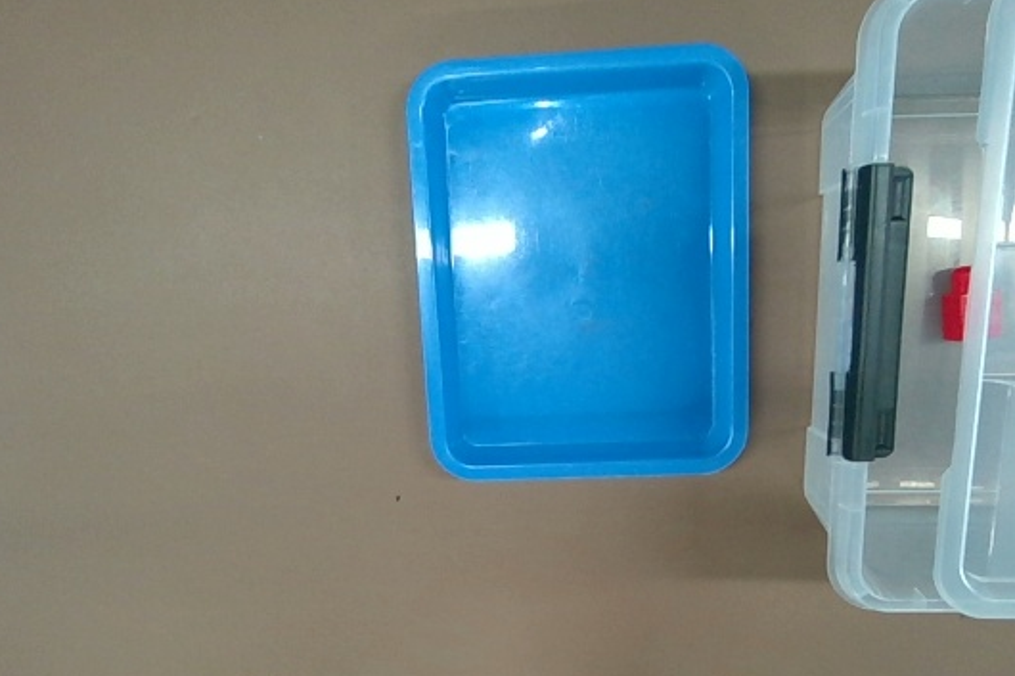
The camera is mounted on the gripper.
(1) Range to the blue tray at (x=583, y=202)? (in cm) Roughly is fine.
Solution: 61 cm
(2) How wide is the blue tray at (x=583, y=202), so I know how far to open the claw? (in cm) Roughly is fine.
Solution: 26 cm
